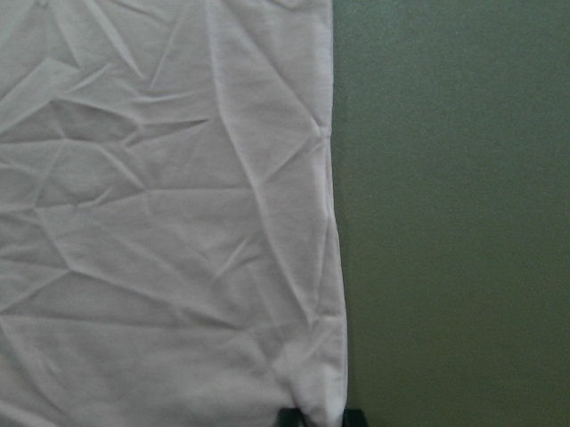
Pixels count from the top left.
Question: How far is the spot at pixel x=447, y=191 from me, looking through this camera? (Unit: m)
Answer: Maybe 0.16 m.

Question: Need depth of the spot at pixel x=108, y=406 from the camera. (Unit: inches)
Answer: About 6 in.

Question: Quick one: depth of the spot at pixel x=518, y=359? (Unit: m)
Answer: Approximately 0.15 m.

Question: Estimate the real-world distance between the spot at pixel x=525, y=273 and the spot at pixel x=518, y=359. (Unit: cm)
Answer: roughly 3 cm

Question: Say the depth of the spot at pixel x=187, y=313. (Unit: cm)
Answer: The depth is 16 cm.

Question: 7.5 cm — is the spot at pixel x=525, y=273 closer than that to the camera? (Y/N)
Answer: N

